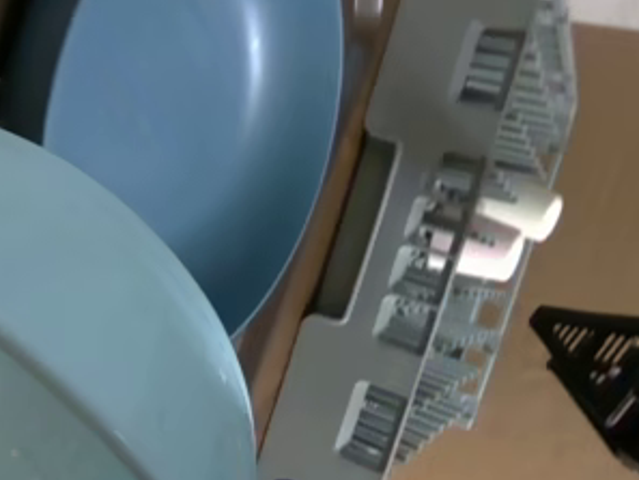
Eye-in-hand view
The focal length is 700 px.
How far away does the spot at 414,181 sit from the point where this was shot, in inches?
The camera is 21.7 inches from the spot at 414,181.
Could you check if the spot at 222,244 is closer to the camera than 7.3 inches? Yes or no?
No
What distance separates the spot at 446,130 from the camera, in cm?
The depth is 54.6 centimetres.
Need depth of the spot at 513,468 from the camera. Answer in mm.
Depth: 1011 millimetres.
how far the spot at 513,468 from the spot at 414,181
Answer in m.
Estimated: 0.623 metres.
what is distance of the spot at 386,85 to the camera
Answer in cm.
It's roughly 56.0 centimetres from the lens.
